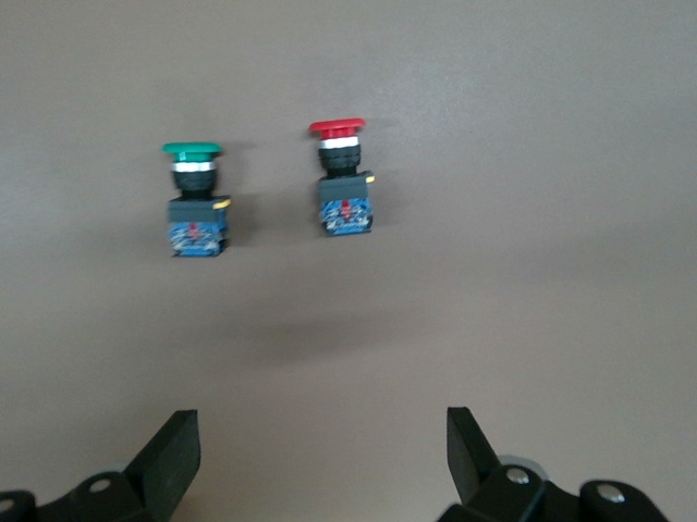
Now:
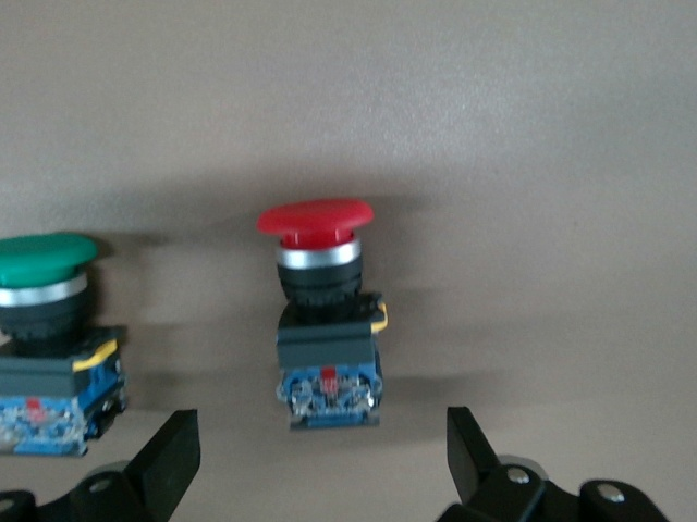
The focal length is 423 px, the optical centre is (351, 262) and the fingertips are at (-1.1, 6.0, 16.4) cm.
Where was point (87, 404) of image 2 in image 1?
[219, 229]
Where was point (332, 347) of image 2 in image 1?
[346, 189]
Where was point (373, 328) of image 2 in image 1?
[367, 180]
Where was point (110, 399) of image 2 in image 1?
[225, 234]
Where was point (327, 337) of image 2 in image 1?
[344, 184]
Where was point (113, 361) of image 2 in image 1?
[225, 214]
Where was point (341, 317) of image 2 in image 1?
[350, 174]
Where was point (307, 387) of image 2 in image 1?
[335, 212]
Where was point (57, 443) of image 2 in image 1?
[203, 249]
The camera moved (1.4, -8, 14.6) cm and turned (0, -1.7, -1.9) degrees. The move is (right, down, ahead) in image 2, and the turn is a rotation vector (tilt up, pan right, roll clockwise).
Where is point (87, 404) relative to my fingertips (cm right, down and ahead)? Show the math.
Same point in image 1: (219, 229)
Lens distortion: small
Corrected for the turn = (219, 229) rotated by (0, 1.7, 1.9) degrees = (234, 225)
Disparity in y = 225 - 404 = -179 px
Pixels from centre = 225 - 262 = -37 px
Depth = (focal length * move down - pixels from centre * move ahead) / disparity = (423 * (-8) - (-37) * 14.6) / (-179) = (-3384 - (-540.2)) / (-179) = -2843.8 / (-179) = 15.9 cm
Right of the camera = (x - centre x) * depth / focal length = (87 - 351) * 15.9 / 423 = -9.9 cm
Down from the camera = (y - centre y) * depth / focal length = (404 - 262) * 15.9 / 423 = 5.3 cm
Offset = (right, down, depth) - fingertips = (-9.9, 5.3, 15.9) - (-1.1, 6.0, 16.4) = (-8.8, -0.7, -0.5) cm
Would closing now pinch that exact spot? no
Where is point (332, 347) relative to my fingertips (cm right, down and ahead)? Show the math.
Same point in image 1: (346, 189)
Lens distortion: small
Corrected for the turn = (346, 189) rotated by (0, 1.7, 1.9) degrees = (361, 189)
Disparity in y = 189 - 347 = -158 px
Pixels from centre = 189 - 262 = -73 px
Depth = (focal length * move down - pixels from centre * move ahead) / disparity = (423 * (-8) - (-73) * 14.6) / (-158) = (-3384 - (-1065.8)) / (-158) = -2318.2 / (-158) = 14.7 cm
Right of the camera = (x - centre x) * depth / focal length = (332 - 351) * 14.7 / 423 = -0.7 cm
Down from the camera = (y - centre y) * depth / focal length = (347 - 262) * 14.7 / 423 = 3.0 cm
Offset = (right, down, depth) - fingertips = (-0.7, 3.0, 14.7) - (-1.1, 6.0, 16.4) = (0.4, -3.0, -1.7) cm
Would closing now pinch that exact spot? no
